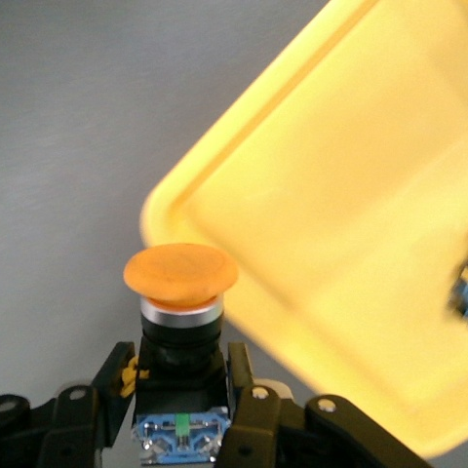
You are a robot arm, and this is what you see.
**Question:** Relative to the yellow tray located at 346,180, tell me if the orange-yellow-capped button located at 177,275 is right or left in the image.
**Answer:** Left.

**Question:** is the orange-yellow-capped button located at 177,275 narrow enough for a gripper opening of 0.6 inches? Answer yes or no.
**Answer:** No.

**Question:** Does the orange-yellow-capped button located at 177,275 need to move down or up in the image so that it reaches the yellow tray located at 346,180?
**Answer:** Up.

